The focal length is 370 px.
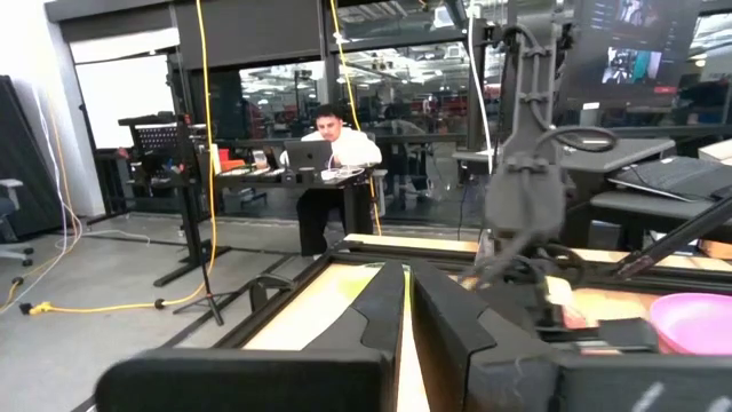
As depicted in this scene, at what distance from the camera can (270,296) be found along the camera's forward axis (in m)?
0.62

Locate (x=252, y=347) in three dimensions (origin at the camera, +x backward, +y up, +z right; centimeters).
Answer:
(-49.3, -18.4, -15.7)

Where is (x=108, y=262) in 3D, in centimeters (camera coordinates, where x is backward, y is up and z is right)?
(-316.3, -45.5, -225.3)

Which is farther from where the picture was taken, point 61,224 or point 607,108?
point 61,224

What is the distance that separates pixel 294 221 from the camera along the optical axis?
378.1 cm

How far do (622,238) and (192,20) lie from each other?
12.738 ft

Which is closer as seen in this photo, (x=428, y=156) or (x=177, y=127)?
(x=177, y=127)

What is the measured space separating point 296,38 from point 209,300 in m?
2.37

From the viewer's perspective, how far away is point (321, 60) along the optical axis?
3381mm

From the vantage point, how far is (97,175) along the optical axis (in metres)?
4.26

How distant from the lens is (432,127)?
3459mm

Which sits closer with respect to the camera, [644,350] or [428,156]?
[644,350]

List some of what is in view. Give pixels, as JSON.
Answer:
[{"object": "person", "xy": [333, 142]}]

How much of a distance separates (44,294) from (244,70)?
247.2cm

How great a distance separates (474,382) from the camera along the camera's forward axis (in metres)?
0.06

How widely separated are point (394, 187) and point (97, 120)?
10.386ft

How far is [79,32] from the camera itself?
3.77 m

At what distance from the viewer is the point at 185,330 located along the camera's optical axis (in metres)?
2.07
